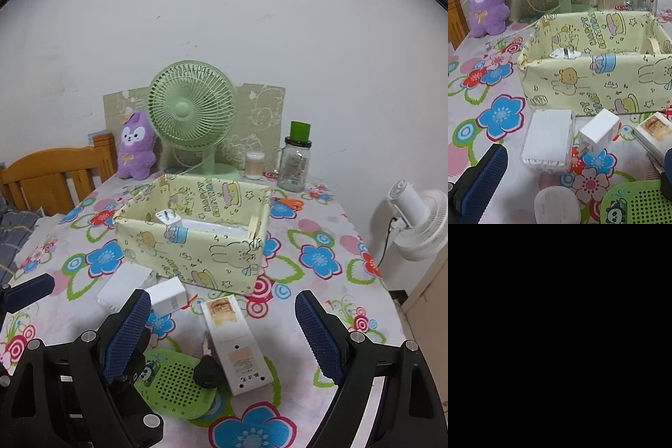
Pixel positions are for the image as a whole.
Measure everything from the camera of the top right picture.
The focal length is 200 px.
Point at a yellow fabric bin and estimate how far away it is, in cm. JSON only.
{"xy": [602, 84], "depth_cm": 23.7}
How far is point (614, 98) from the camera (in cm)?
25.2
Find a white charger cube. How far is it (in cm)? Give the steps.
Position in the image: (599, 131)
Edge pixels: (583, 147), (617, 115)
Span in the image = sqrt((617 - 583)**2 + (147 - 115)**2) = 47 px
Actual span ~ 5.4 cm
Distance = focal length * actual span / span in the image = 200 * 5.4 / 47 = 23.0 cm
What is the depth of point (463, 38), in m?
0.590
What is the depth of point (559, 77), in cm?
22.9
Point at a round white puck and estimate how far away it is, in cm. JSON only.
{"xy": [557, 210], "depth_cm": 17.0}
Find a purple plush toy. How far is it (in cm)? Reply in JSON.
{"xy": [487, 0], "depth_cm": 48.0}
